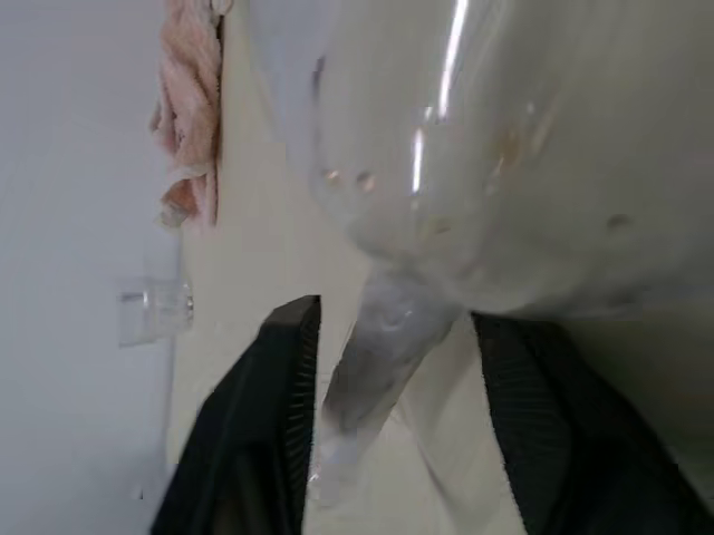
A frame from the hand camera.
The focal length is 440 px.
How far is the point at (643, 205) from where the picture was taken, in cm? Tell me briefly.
The distance between the lens and the point at (643, 205) is 7.6 cm.

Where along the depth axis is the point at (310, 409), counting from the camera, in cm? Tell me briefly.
The point at (310, 409) is at a depth of 7.5 cm.

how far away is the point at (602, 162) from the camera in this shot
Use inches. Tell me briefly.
Looking through the camera, the point at (602, 162) is about 3.1 in away.

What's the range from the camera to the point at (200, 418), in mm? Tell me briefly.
From the viewpoint of this photo, the point at (200, 418) is 66 mm away.

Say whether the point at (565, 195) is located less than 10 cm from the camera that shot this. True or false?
True.

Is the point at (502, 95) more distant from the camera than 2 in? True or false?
True.

